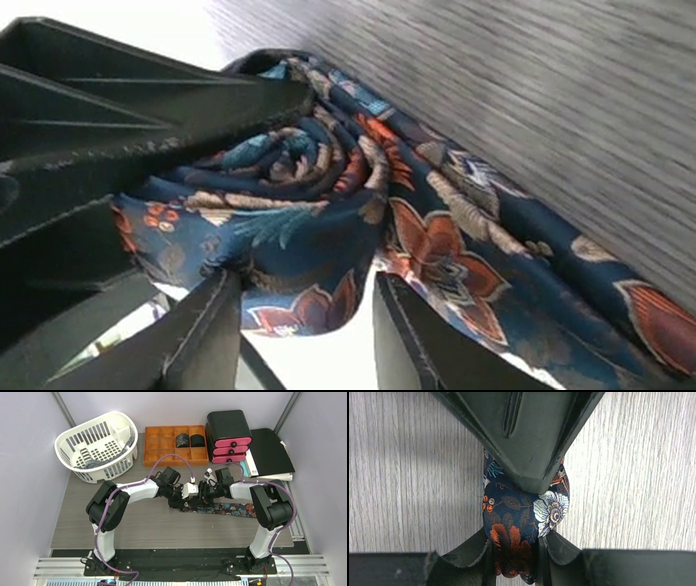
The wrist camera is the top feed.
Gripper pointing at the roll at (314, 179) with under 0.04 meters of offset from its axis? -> Yes
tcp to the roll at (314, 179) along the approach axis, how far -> The remaining forward travel before the fingers are even with the roll at (314, 179) is 14 millimeters.
